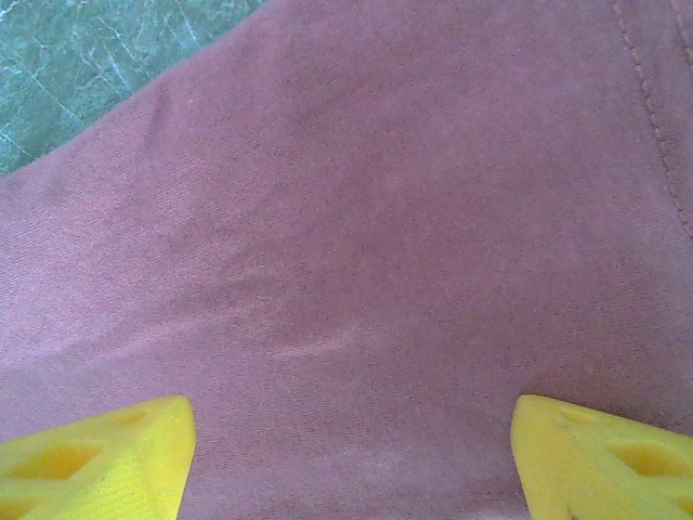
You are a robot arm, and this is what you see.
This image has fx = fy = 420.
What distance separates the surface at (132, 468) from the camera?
The surface at (132, 468) has a depth from the camera of 7 cm.
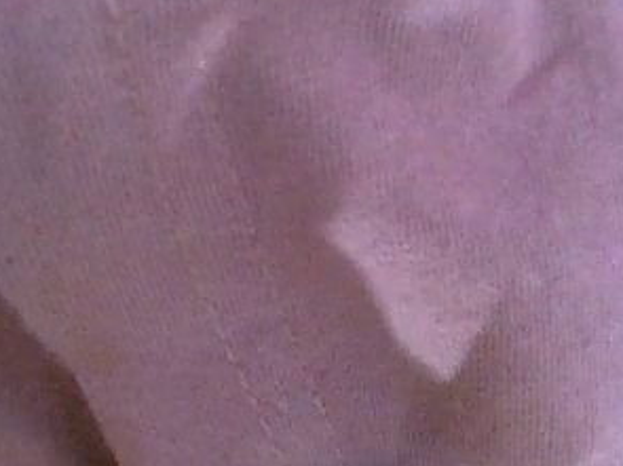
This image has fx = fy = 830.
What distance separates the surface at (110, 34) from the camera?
The surface at (110, 34) has a depth from the camera of 7 cm.
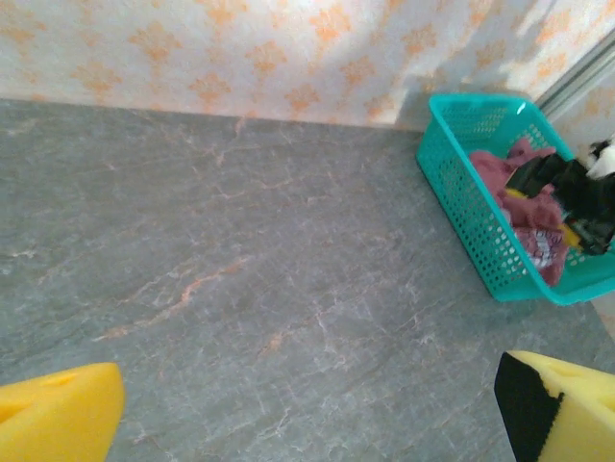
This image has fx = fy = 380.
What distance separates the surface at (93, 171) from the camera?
The surface at (93, 171) has a depth from the camera of 46 cm.
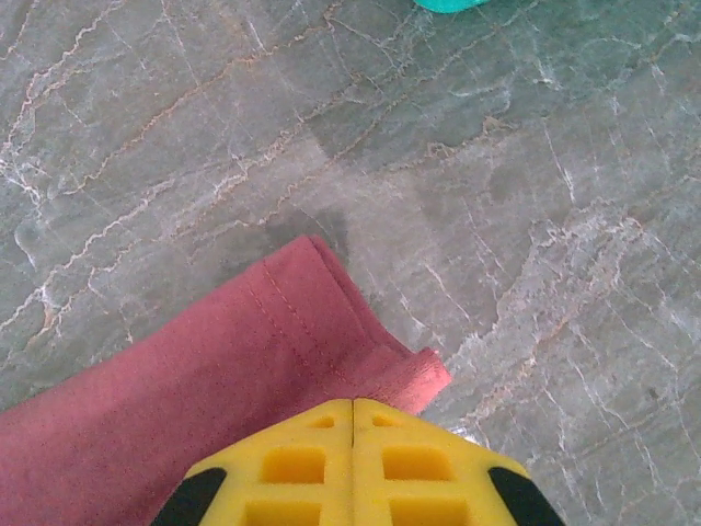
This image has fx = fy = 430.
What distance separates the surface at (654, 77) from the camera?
The surface at (654, 77) has a depth from the camera of 16 cm.
